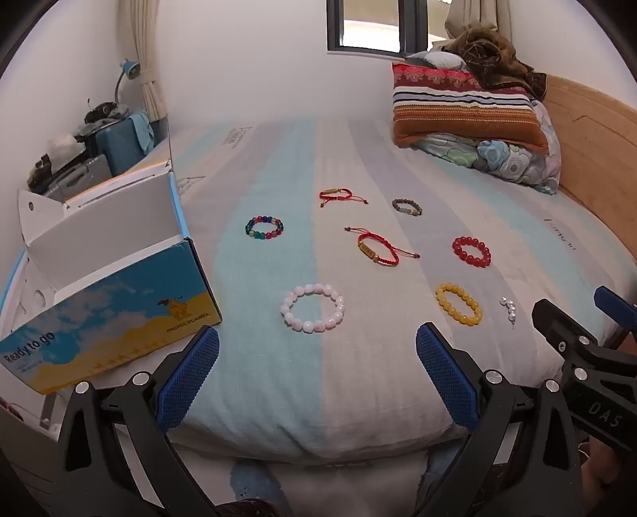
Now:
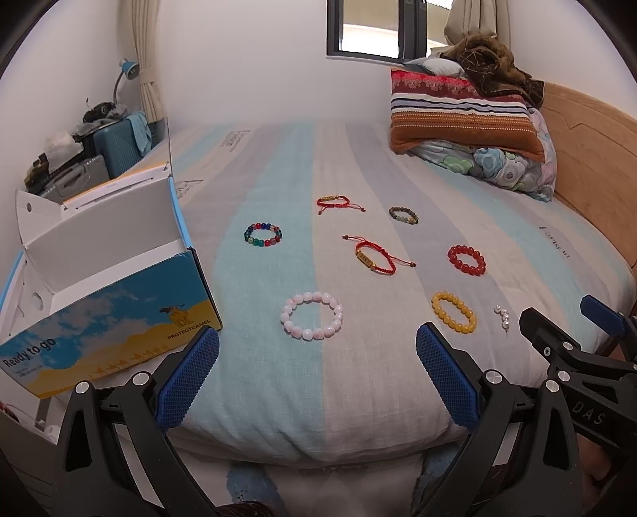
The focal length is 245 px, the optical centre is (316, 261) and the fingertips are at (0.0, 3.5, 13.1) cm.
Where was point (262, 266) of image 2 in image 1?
[262, 259]
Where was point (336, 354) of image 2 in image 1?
[336, 347]
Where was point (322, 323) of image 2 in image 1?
[323, 316]
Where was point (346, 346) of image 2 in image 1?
[347, 340]
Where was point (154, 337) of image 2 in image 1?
[153, 331]
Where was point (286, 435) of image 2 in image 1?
[286, 431]
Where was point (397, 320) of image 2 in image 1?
[399, 313]
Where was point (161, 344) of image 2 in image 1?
[160, 338]
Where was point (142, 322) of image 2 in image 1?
[140, 315]
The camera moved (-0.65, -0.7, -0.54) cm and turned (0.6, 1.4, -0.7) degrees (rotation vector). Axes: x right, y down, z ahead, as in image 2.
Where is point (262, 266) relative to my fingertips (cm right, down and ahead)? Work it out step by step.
In image 1: (262, 259)
Lens distortion: small
Corrected for the turn = (262, 259) rotated by (-0.6, -1.4, 0.7) degrees = (256, 261)
Disparity in x = 256 − 262 = -6 px, too small to triangulate
Depth by eye ≈ 34.7 cm
Right of the camera = (x − centre x) × depth / focal length = (262 − 316) × 34.7 / 245 = -7.6 cm
Down from the camera = (y − centre y) × depth / focal length = (266 − 261) × 34.7 / 245 = 0.7 cm
From the fingertips = (right, down, depth) − fingertips = (-7.6, 0.7, 34.7) − (0.0, 3.5, 13.1) = (-7.6, -2.8, 21.6) cm
Would closing now pinch that exact spot? no
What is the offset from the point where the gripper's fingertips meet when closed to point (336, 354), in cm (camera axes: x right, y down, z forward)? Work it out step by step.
In image 1: (336, 347)
Lens distortion: small
Corrected for the turn = (336, 347) rotated by (-0.6, -1.4, 0.7) degrees = (329, 350)
Disparity in x = 329 − 336 = -7 px, too small to triangulate
Depth by eye ≈ 24.7 cm
Right of the camera ≈ 2.1 cm
Down from the camera ≈ 9.9 cm
From the fingertips = (right, down, depth) − fingertips = (2.1, 9.9, 24.7) − (0.0, 3.5, 13.1) = (2.1, 6.4, 11.6) cm
Would closing now pinch that exact spot? no
